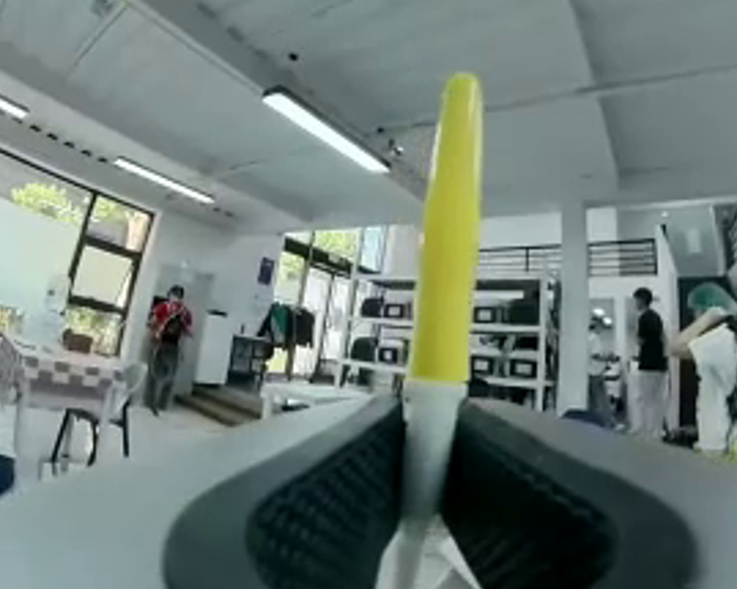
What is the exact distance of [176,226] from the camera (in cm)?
517.5

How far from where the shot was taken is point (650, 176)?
3.008m

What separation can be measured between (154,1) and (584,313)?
148.55 inches

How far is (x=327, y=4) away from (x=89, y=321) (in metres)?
4.890

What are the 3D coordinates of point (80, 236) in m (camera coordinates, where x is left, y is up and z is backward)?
(3.618, 0.562, -4.710)

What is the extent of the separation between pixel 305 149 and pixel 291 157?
0.938 feet

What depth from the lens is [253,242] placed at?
5550 millimetres

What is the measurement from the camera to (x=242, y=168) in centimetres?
426.4

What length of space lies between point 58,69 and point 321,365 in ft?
13.969

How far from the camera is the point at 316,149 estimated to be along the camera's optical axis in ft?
11.797

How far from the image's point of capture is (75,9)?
2.031m

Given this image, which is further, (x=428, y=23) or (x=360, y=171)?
(x=360, y=171)

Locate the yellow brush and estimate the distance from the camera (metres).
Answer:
(445, 239), 0.101 metres

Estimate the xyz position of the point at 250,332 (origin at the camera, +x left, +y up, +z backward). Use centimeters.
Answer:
(155.4, -53.1, -554.5)

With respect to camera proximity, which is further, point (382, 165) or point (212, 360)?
point (212, 360)

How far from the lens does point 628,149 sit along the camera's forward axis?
2776mm

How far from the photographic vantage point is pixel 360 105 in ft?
9.335

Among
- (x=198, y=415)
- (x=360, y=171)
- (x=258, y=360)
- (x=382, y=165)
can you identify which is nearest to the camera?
(x=382, y=165)
